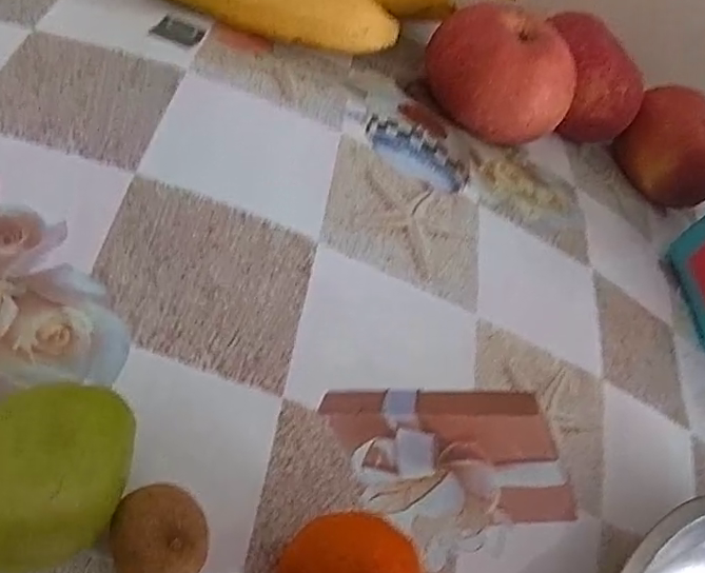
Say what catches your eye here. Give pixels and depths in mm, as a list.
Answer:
- green mango (34, 481): 114 mm
- brown kiwi (161, 535): 133 mm

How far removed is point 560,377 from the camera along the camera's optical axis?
0.822 ft

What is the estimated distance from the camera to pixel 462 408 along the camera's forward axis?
0.219 m

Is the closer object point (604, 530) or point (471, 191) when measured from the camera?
point (604, 530)

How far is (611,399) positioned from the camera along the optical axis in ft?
0.855

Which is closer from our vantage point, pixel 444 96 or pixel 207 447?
pixel 207 447

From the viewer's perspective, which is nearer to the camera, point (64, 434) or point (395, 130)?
point (64, 434)

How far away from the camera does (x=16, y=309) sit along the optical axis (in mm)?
167

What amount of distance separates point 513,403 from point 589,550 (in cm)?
6.2

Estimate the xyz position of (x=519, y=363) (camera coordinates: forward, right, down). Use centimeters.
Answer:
(24.3, 6.4, 2.7)

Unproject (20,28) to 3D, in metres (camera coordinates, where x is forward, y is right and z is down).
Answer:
(0.228, -0.127, -0.114)

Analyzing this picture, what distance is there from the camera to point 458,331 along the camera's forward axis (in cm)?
23.7

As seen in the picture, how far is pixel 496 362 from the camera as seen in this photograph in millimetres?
238

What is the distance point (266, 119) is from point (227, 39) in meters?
0.056

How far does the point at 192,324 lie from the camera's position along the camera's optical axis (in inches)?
7.48

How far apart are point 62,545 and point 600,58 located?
0.350 meters

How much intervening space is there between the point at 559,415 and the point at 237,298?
0.426ft

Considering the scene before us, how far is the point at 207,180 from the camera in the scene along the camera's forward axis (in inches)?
8.68
